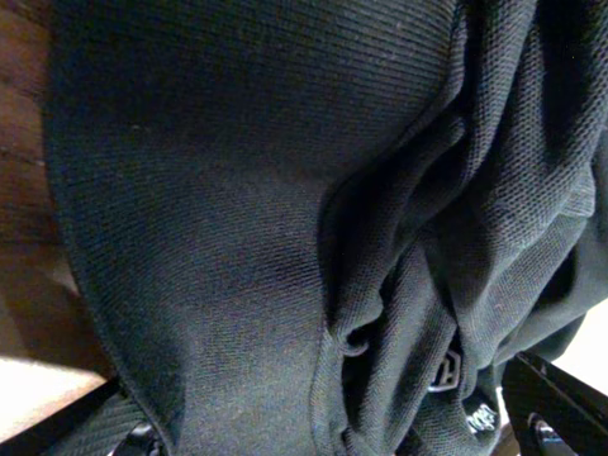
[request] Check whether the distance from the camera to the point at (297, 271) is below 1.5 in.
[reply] no
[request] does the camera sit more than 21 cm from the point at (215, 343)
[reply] no
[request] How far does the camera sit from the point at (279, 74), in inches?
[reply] 2.5 in
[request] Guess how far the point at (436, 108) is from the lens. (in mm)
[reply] 73 mm
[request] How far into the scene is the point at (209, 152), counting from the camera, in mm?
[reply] 70 mm
